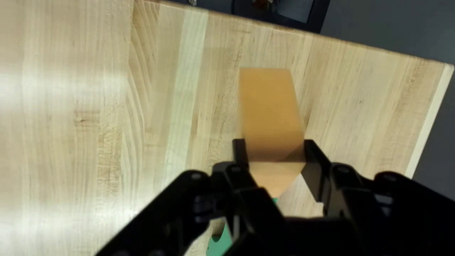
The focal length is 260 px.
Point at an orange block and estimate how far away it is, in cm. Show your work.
Position in the image: (272, 110)
Edge pixels: (241, 134), (303, 129)
Span in pixels = sqrt((303 - 241)^2 + (134 - 129)^2) = 62 px
Real span: about 3.9 cm
Depth = focal length * real span / span in pixels = 260 * 3.9 / 62 = 16.4 cm
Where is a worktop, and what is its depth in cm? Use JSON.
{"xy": [106, 142], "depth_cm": 31.0}
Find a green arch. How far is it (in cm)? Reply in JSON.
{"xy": [218, 244], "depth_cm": 33.7}
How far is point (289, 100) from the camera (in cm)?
17.2
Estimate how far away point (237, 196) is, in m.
0.10
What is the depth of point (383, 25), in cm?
135.4
